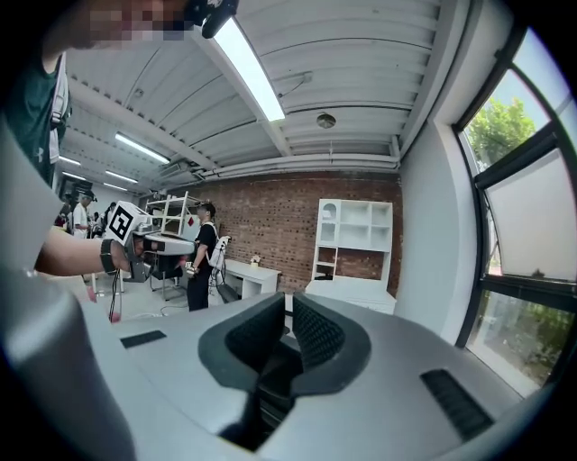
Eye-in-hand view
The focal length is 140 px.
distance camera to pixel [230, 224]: 2.77 meters
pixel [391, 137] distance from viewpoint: 1.50 meters
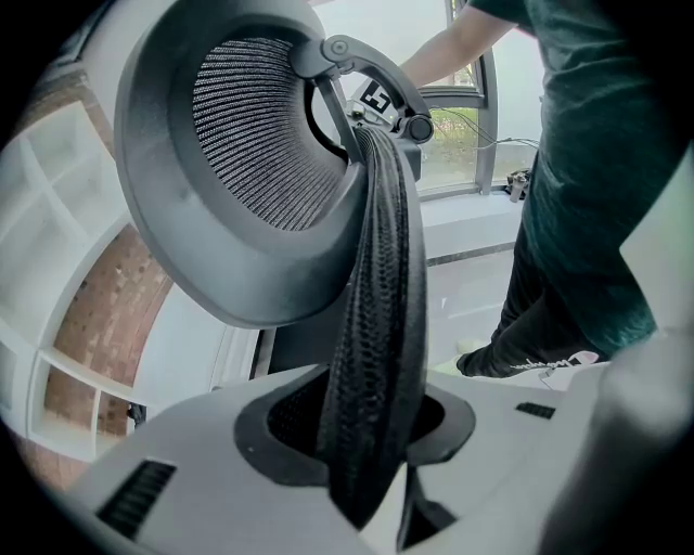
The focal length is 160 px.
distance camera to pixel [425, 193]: 1.08 meters
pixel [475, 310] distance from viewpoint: 0.96 meters
